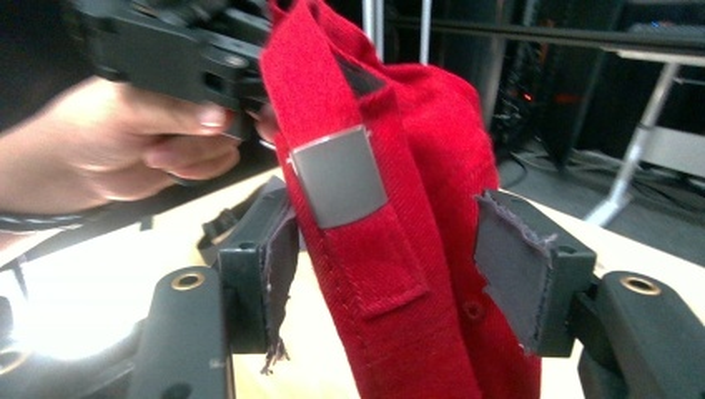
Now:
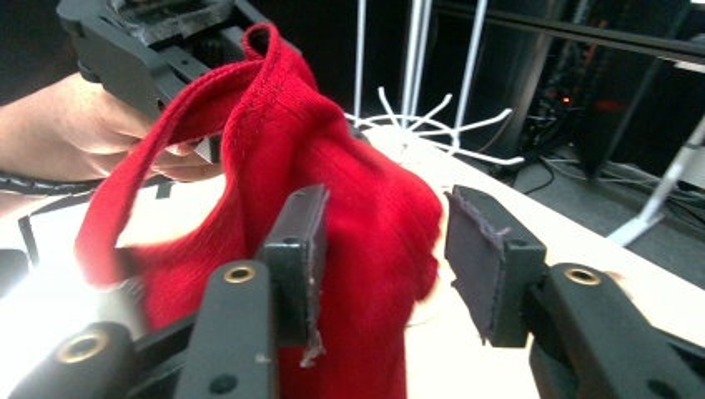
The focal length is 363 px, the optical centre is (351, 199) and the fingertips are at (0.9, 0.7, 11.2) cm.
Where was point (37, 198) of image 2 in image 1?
[28, 234]
